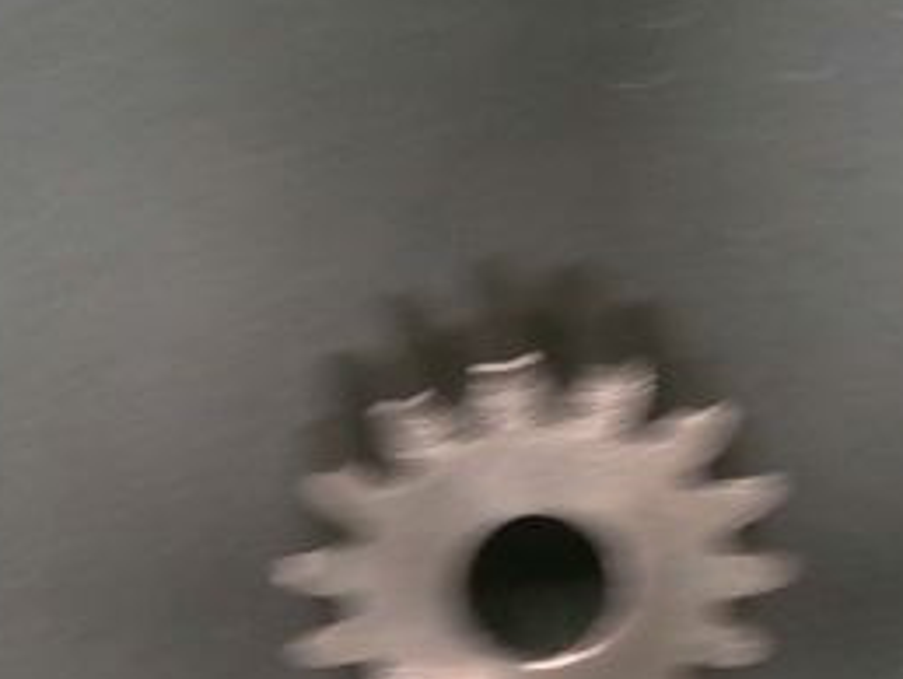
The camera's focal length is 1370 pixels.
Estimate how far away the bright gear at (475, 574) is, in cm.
11.4
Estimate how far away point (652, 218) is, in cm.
12.3
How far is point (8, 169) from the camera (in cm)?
11.6
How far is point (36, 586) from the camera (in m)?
0.137
